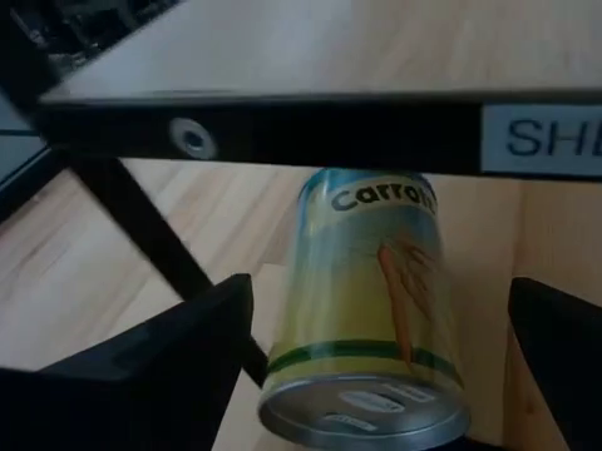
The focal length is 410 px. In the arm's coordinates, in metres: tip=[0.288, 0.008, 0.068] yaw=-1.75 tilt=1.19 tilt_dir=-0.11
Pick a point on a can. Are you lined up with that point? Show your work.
Can: pixel (364, 387)
Where the gripper would land if lowered vertically: (391, 300)
Gap right in the picture ≈ -0.008 m
Gap up in the picture ≈ -0.026 m
Picture right, in the arm's axes = (cos(yaw), sin(yaw)) = (cos(-1.75), sin(-1.75)) = (-0.178, -0.984)
Picture up, in the arm's axes = (-sin(yaw), cos(yaw)) = (0.984, -0.178)
Move = gap right × picture right + gap up × picture up = -0.008 × (-0.178, -0.984) + (-0.026) × (0.984, -0.178) = (-0.024, 0.013) m
Target = tip + move = (0.288, 0.008) + (-0.024, 0.013) = (0.264, 0.021) m
Distance to move = √((-0.024)² + 0.013²) = 0.027 m
Lined up (within 0.02 m)? 0.027 ≥ 0.02, so no
